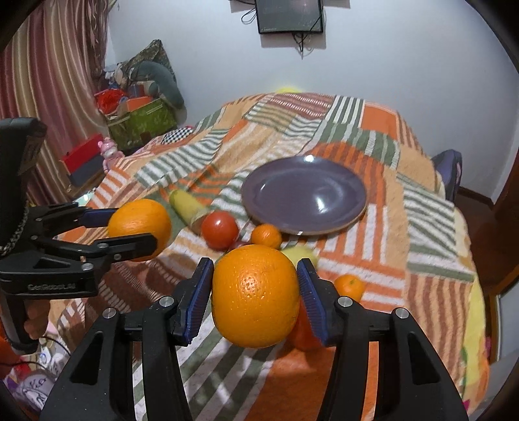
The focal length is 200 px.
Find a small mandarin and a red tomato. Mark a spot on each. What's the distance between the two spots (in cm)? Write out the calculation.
Small mandarin: pixel (266, 236), depth ~ 22.2 cm
Red tomato: pixel (220, 229), depth ~ 23.3 cm
Offset in the image plane ~ 5.4 cm
Depth offset = 23.3 - 22.2 = 1.1 cm
Straight-line distance = sqrt(offset in the image plane**2 + depth offset**2) = sqrt(5.4**2 + 1.1**2) = 5.5 cm
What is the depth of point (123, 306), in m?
0.18
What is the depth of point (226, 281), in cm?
10.2
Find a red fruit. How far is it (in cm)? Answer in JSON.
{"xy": [302, 327], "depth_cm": 13.2}
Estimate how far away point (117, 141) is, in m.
1.31
